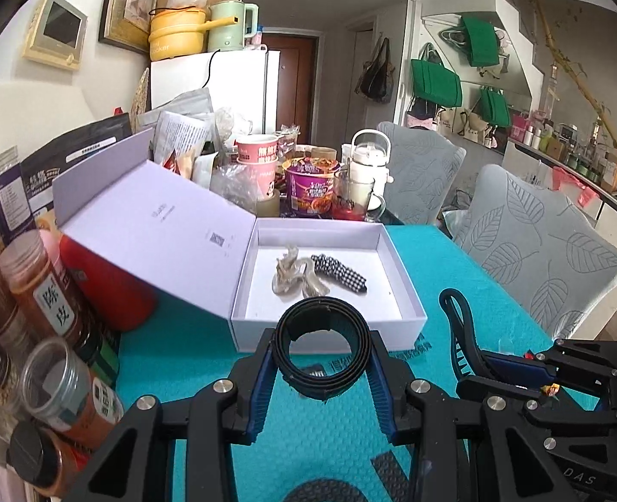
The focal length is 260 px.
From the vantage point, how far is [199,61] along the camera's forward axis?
0.725 m

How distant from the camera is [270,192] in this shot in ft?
1.785

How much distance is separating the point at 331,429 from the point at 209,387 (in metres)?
0.198

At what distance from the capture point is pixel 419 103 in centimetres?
163.7

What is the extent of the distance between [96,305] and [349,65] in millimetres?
3312

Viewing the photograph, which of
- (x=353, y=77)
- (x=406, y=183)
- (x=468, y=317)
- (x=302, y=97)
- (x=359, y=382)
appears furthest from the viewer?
(x=302, y=97)

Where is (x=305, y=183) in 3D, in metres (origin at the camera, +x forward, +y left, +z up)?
(0.546, 0.008, 0.144)

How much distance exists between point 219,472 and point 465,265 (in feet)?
1.678

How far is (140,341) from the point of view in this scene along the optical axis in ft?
0.908

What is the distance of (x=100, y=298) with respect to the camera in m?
0.248

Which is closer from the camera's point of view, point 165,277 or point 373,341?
point 373,341

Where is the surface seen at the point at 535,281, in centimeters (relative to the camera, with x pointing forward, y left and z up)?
(41.3, -49.5, -5.7)

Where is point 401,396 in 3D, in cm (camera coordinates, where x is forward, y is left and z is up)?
(6.9, -2.9, -4.5)

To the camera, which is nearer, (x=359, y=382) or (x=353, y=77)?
(x=359, y=382)

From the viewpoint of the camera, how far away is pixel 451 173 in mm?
675

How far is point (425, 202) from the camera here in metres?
0.766

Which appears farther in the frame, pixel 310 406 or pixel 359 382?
pixel 359 382

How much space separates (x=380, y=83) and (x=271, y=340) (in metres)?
2.321

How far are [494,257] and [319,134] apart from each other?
3.500 m

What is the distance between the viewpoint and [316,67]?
3076mm

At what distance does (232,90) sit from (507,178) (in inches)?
37.23

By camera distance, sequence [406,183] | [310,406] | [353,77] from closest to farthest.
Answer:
[310,406] < [406,183] < [353,77]

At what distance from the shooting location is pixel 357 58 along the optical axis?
2364mm
